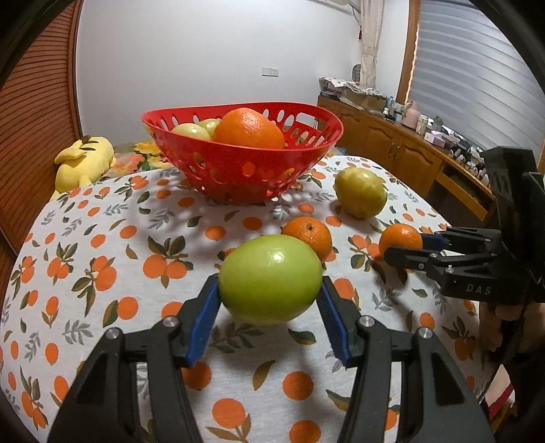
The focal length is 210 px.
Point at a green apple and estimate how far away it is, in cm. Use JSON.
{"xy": [270, 278], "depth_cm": 9.2}
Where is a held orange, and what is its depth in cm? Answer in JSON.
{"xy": [400, 240], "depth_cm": 16.8}
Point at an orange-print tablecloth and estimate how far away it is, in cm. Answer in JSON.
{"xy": [102, 266], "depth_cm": 15.2}
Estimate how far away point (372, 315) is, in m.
0.153
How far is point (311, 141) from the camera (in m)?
0.294
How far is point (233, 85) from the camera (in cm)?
166.3
